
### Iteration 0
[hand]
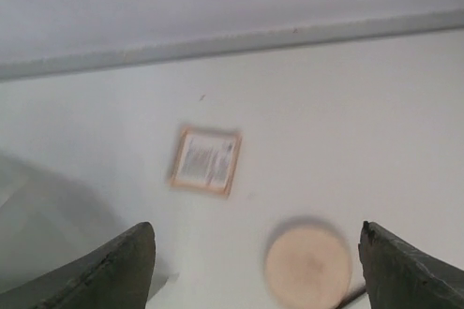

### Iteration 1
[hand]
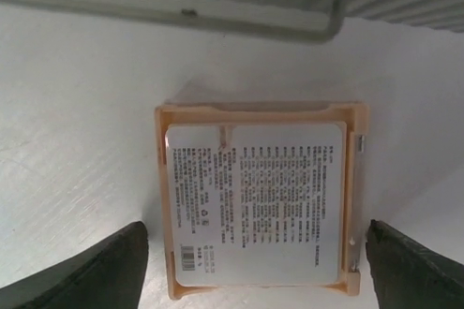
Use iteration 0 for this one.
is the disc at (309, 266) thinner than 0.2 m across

yes

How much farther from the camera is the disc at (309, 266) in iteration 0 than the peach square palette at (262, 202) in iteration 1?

0.265 m

